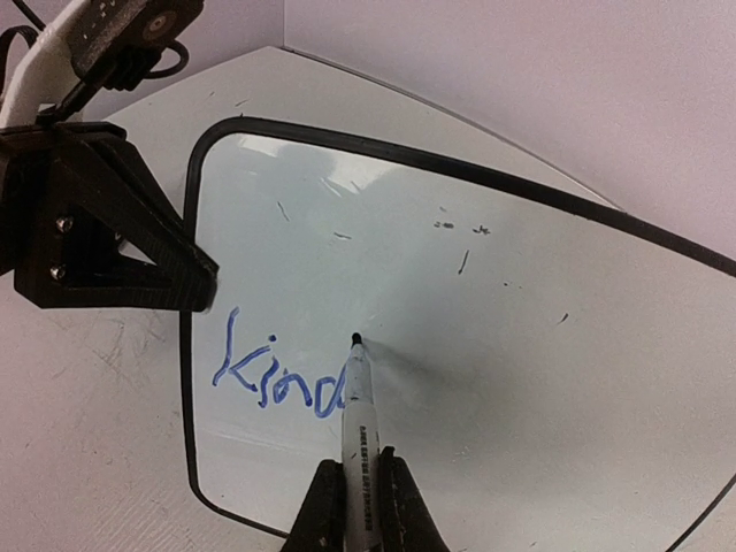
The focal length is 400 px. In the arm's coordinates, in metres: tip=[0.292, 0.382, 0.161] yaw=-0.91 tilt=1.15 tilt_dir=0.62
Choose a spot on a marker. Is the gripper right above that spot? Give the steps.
Marker: pixel (359, 414)
Where the gripper would land: (368, 477)
Error right in the picture ≈ -0.003 m
Error up in the picture ≈ 0.015 m
Picture right, in the arm's axes = (cos(yaw), sin(yaw)) = (cos(-0.91), sin(-0.91)) = (0.614, -0.790)
Picture up, in the arm's axes = (-sin(yaw), cos(yaw)) = (0.790, 0.614)
Move = error right × picture right + error up × picture up = -0.003 × (0.614, -0.790) + 0.015 × (0.790, 0.614) = (0.010, 0.012) m
New position = tip + move = (0.292, 0.382) + (0.010, 0.012) = (0.302, 0.394) m
Length of the move = √(0.010² + 0.012²) = 0.016 m
Lined up (within 0.02 m)? 0.016 < 0.02, so yes
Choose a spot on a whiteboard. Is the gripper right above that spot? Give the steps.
Whiteboard: pixel (547, 334)
Where the gripper would land: (368, 477)
Error right in the picture ≈ 0.062 m
Error up in the picture ≈ 0.044 m
Picture right, in the arm's axes = (cos(yaw), sin(yaw)) = (cos(-0.91), sin(-0.91)) = (0.614, -0.790)
Picture up, in the arm's axes = (-sin(yaw), cos(yaw)) = (0.790, 0.614)
Move = error right × picture right + error up × picture up = 0.062 × (0.614, -0.790) + 0.044 × (0.790, 0.614) = (0.073, -0.022) m
New position = tip + move = (0.292, 0.382) + (0.073, -0.022) = (0.365, 0.360) m
Length of the move = √(0.073² + (-0.022)²) = 0.076 m
Lined up (within 0.02 m)? 0.076 ≥ 0.02, so no
